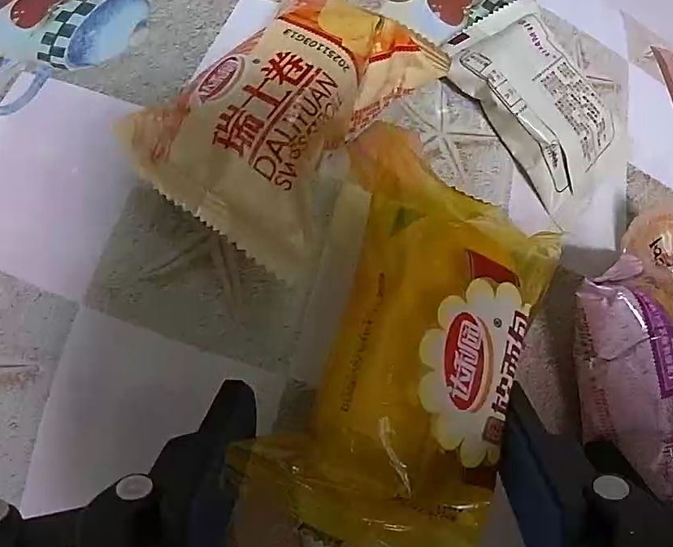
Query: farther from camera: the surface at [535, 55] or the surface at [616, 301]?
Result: the surface at [535, 55]
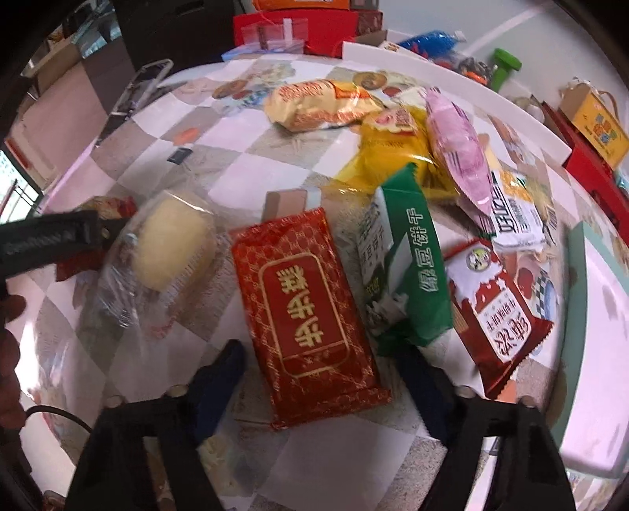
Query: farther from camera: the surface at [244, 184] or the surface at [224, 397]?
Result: the surface at [244, 184]
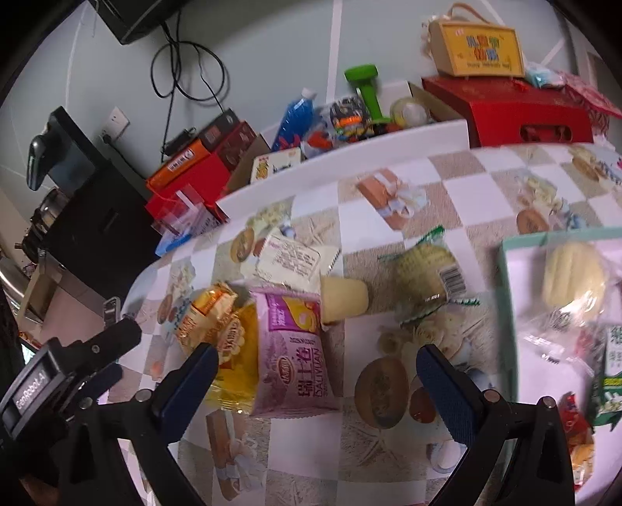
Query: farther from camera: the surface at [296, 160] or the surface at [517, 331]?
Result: the surface at [296, 160]
